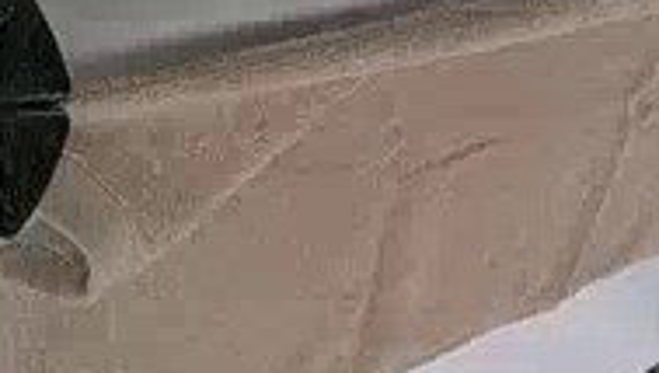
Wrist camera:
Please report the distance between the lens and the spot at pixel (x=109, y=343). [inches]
12.7 in
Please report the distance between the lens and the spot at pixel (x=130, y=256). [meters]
0.296 m
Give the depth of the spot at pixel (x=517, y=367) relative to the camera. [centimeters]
59.4 cm
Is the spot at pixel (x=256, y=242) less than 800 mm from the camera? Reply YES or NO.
YES
